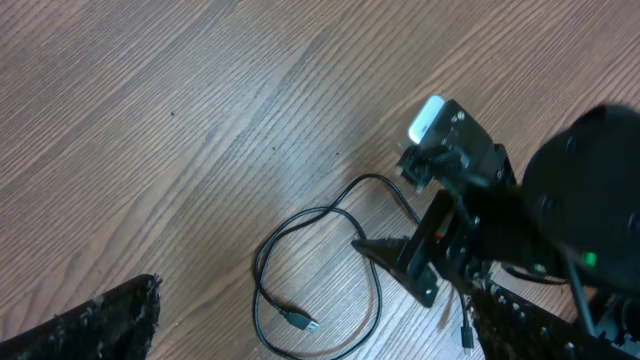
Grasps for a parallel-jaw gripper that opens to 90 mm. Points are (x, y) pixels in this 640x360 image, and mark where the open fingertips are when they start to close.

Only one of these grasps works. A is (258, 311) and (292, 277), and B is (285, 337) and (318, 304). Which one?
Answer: B

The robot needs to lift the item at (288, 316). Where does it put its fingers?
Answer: [[289, 332], [306, 303]]

